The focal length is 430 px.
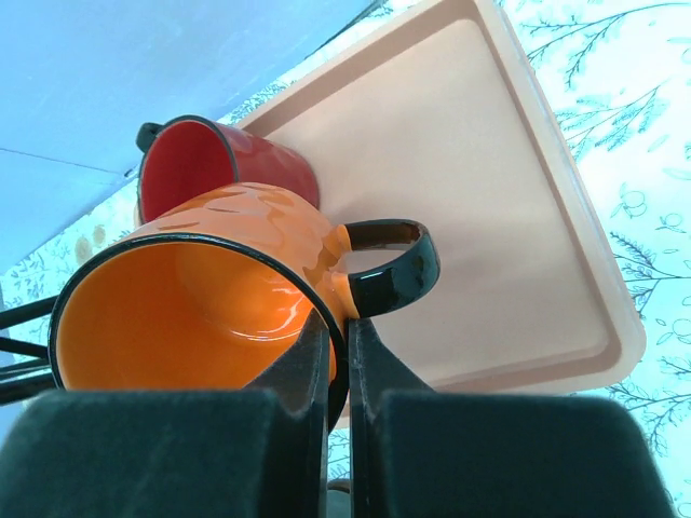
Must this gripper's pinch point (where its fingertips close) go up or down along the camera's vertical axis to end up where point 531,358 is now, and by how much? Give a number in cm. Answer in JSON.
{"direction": "down", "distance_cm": 3.4}

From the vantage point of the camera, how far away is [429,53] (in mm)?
257

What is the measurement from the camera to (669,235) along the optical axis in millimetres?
214

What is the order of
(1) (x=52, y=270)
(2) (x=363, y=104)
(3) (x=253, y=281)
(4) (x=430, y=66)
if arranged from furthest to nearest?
(1) (x=52, y=270) > (2) (x=363, y=104) > (4) (x=430, y=66) > (3) (x=253, y=281)

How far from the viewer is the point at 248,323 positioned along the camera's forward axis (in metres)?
0.176

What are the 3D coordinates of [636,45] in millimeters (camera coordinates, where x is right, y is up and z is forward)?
(151, 113, 218)

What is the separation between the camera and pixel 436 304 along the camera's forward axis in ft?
0.862

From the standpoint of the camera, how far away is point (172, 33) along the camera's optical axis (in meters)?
0.291

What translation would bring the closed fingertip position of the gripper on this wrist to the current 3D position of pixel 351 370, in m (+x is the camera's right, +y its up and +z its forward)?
(0.003, -0.004, -0.058)

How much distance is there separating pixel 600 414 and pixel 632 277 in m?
0.231

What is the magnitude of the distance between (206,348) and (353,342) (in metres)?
0.086

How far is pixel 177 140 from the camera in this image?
0.848 feet

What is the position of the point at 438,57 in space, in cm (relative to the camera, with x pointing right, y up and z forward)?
(5.6, 12.4, 25.4)

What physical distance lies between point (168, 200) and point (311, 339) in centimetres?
20.6

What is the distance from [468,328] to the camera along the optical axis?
253 mm

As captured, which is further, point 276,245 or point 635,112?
point 635,112

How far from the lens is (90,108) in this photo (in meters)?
0.339

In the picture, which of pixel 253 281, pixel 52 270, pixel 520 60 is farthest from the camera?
pixel 52 270

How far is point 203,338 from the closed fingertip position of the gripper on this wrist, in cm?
6.1

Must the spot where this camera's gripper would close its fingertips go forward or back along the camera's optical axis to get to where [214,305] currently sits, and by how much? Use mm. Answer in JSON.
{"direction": "forward", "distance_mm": 25}

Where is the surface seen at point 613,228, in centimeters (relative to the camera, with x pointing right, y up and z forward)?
(14.4, 1.9, 22.6)

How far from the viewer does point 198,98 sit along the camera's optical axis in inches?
14.20

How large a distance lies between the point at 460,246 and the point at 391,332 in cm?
7.3

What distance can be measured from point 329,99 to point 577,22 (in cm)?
15.4

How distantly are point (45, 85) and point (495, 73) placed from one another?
0.310 meters

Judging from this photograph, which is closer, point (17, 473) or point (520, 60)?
point (17, 473)

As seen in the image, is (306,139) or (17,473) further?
(306,139)
